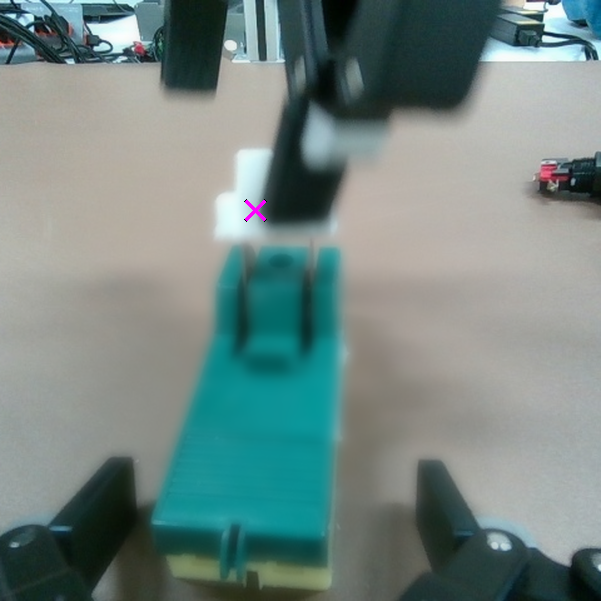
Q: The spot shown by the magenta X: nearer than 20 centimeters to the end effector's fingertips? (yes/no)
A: Yes.
